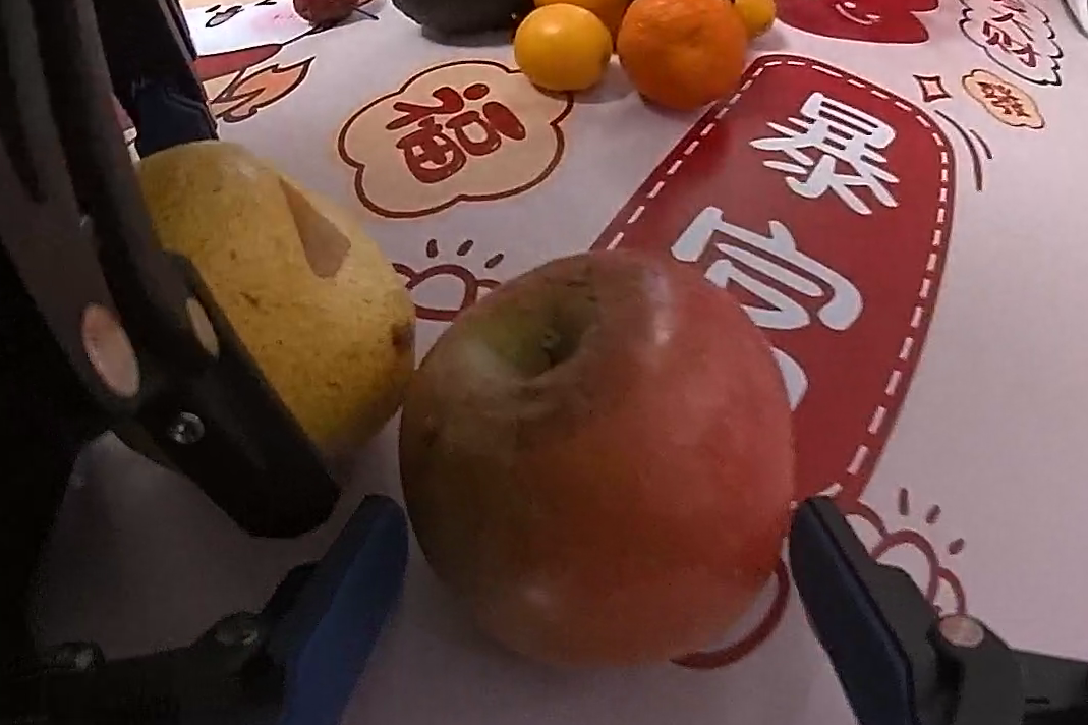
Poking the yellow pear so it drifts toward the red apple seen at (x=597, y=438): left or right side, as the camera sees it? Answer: left
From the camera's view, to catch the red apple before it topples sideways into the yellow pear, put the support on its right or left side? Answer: left
